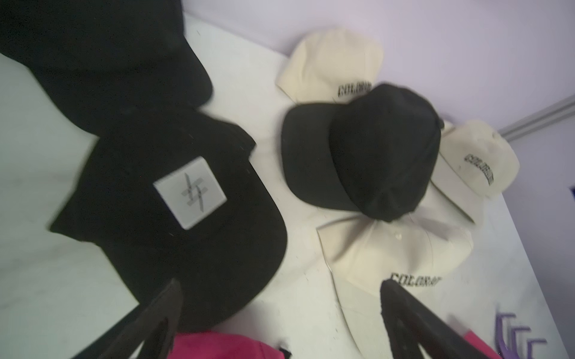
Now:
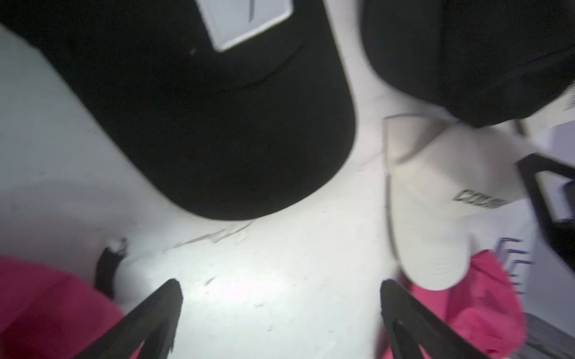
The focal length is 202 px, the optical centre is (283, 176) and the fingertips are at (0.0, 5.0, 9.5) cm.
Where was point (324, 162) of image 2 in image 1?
[260, 276]
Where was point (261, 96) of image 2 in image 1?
[213, 243]
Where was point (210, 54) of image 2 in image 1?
[181, 232]
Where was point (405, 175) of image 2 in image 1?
[342, 269]
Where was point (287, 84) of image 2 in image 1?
[229, 232]
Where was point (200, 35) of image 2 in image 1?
[175, 225]
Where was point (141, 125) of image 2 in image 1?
[143, 274]
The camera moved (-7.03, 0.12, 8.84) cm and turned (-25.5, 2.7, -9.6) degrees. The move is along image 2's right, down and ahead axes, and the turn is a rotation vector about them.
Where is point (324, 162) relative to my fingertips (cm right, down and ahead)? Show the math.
In image 1: (260, 276)
Lens distortion: small
Without the rotation = (260, 276) rotated by (25.5, -2.7, 9.6) degrees = (245, 174)
Disparity in x = 245 − 324 = -79 px
Pixels from centre = 245 − 283 = -38 px
Depth = (focal length × move right − pixels from centre × move ahead) / disparity = (202 × (-7.03) − (-38) × 8.84) / (-79) = (-1420.06 − (-335.92)) / (-79) = -1084.14 / (-79) = 13.7 cm
Right of the camera = (x − centre x) × depth / focal length = (324 − 283) × 13.7 / 202 = 2.8 cm
Down from the camera = (y − centre y) × depth / focal length = (162 − 176) × 13.7 / 202 = -0.9 cm
Offset = (right, down, depth) − fingertips = (2.8, -0.9, 13.7) − (0.0, 5.0, 9.5) = (2.8, -5.9, 4.2) cm
Between the fingers? no
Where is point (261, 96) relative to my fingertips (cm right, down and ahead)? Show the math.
In image 1: (213, 243)
Lens distortion: small
Without the rotation = (213, 243) rotated by (25.5, -2.7, 9.6) degrees = (202, 138)
Disparity in x = 202 − 261 = -59 px
Pixels from centre = 202 − 283 = -81 px
Depth = (focal length × move right − pixels from centre × move ahead) / disparity = (202 × (-7.03) − (-81) × 8.84) / (-59) = (-1420.06 − (-716.04)) / (-59) = -704.02 / (-59) = 11.9 cm
Right of the camera ≈ -1.3 cm
Down from the camera ≈ -4.4 cm
Offset = (right, down, depth) − fingertips = (-1.3, -4.4, 11.9) − (0.0, 5.0, 9.5) = (-1.3, -9.4, 2.4) cm
Between the fingers? no
